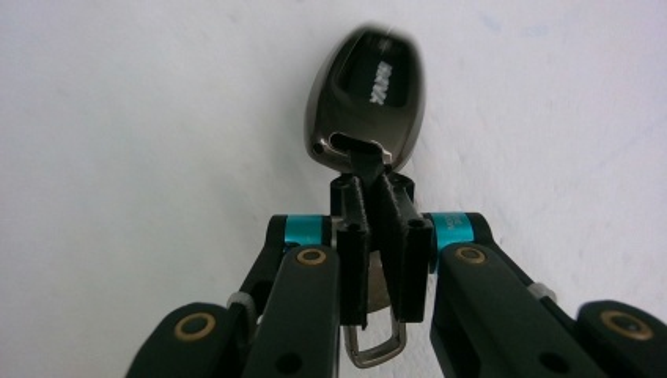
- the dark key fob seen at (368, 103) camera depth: 10.5 cm
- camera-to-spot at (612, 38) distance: 16.7 cm
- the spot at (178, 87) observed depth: 14.0 cm
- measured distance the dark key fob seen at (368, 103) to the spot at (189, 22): 9.3 cm
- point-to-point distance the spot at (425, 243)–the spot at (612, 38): 16.9 cm
